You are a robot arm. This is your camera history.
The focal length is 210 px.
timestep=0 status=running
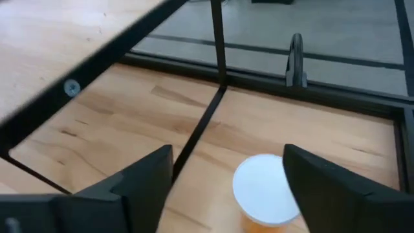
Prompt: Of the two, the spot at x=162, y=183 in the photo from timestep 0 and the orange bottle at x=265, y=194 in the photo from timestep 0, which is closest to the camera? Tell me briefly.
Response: The closer one is the spot at x=162, y=183 in the photo from timestep 0.

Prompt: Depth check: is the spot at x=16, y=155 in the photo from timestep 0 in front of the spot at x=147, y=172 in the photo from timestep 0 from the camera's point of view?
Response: No.

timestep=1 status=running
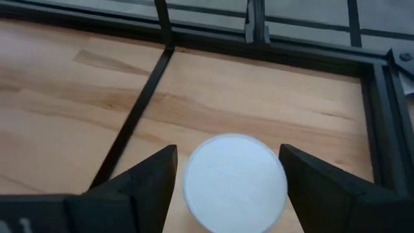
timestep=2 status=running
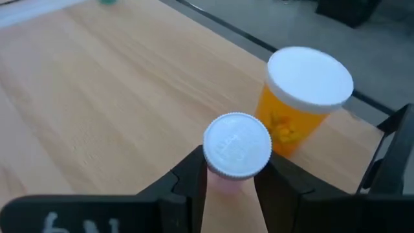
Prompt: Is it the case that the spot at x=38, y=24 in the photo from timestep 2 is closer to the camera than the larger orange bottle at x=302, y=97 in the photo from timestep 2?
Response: No.

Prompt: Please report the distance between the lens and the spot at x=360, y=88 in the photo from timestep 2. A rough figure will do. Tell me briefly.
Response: Around 62 inches.

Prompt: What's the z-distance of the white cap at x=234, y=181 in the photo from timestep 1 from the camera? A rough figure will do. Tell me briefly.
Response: The white cap at x=234, y=181 in the photo from timestep 1 sits about 3 inches away.

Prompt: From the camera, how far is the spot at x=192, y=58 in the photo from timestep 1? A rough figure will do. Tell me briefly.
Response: Roughly 9 inches.

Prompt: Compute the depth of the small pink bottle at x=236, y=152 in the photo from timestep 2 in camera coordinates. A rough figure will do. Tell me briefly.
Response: About 3 inches from the camera.

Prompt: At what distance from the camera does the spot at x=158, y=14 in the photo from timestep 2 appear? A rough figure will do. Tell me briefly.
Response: It's about 10 inches away.

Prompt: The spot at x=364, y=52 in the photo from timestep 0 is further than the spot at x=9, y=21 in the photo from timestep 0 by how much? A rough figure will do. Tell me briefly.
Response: That's about 56 inches.

